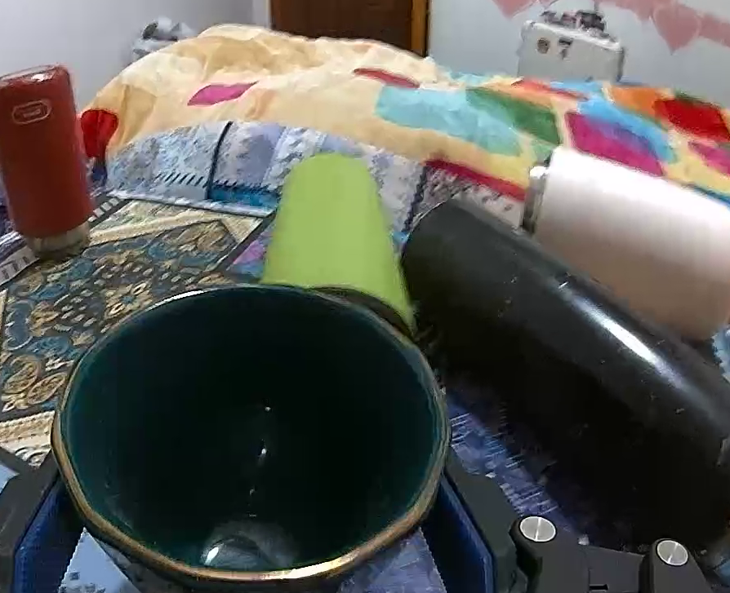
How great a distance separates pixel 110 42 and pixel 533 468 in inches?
75.09

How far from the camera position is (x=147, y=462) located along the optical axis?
11.7 cm

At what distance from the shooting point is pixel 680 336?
25.6cm

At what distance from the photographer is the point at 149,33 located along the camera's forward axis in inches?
62.87

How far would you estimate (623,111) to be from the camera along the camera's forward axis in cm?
77.7

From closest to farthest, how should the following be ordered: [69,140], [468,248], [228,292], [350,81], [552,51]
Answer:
[228,292]
[468,248]
[69,140]
[350,81]
[552,51]

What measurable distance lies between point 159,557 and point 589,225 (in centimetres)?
25.0

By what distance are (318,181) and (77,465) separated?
212mm

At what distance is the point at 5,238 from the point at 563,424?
38.5 centimetres

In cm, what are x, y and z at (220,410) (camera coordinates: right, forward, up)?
(-3.9, 13.2, -3.2)

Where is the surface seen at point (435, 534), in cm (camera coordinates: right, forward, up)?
(1.6, 9.4, -4.7)

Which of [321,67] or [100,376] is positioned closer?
[100,376]

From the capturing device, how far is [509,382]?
205 mm

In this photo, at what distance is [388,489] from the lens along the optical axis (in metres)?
0.108

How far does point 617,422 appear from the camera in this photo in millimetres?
160

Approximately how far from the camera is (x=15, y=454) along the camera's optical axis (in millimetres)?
163

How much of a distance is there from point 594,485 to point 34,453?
230mm

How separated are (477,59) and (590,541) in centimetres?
210.3

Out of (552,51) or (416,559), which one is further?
(552,51)

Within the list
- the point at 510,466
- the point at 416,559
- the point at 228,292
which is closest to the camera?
the point at 228,292

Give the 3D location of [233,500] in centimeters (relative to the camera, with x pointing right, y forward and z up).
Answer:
(-3.7, 13.8, -6.1)

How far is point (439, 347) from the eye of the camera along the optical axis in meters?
0.247

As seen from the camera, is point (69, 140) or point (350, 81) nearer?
point (69, 140)
